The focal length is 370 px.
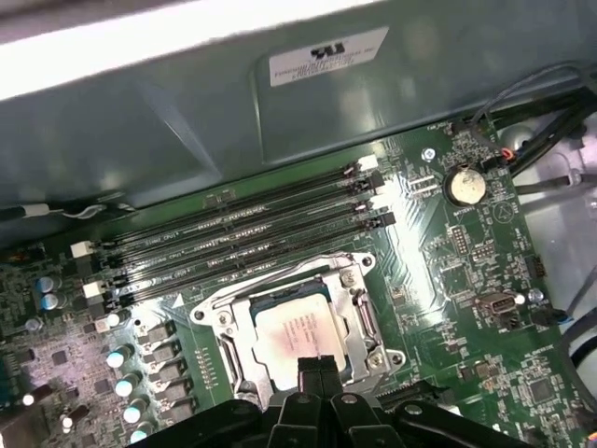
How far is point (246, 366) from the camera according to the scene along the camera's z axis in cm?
19.1

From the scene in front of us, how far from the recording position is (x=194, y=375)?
0.194 m

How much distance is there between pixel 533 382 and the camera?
207mm

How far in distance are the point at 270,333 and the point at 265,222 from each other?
0.190 feet

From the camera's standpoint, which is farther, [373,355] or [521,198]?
[521,198]

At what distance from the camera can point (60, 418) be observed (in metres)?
0.185

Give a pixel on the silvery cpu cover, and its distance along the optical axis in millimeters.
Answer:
[359, 318], 195 millimeters

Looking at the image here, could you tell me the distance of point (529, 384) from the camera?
0.207 metres

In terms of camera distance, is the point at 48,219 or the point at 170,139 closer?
the point at 170,139

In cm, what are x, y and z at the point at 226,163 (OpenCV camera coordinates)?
(-3.2, -2.9, 16.8)

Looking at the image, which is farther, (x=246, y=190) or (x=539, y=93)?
(x=539, y=93)

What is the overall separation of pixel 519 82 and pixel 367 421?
0.545 feet

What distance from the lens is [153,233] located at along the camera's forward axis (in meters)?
0.194

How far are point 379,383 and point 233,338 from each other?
0.269 ft

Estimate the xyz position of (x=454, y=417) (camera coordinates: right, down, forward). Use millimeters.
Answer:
(44, 53, 102)

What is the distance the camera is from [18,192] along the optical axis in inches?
5.07

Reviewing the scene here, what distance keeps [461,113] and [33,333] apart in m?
0.258

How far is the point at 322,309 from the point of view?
19.2cm
